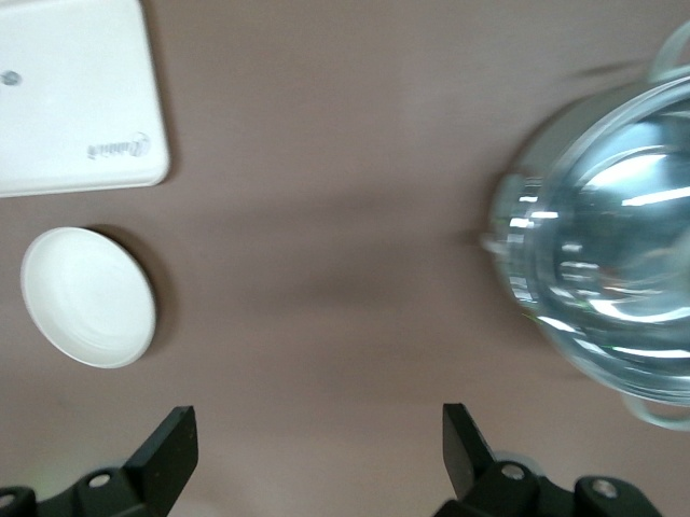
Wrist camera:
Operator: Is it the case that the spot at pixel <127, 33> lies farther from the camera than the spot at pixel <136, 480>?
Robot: yes
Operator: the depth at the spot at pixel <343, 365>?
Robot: Approximately 0.525 metres.
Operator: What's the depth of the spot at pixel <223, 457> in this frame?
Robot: 0.611 metres.
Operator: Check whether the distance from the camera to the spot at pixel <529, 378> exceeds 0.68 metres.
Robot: no
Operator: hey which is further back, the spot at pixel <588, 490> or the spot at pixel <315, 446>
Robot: The spot at pixel <315, 446> is deeper.
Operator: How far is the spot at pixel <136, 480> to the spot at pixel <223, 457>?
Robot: About 0.566 metres apart.
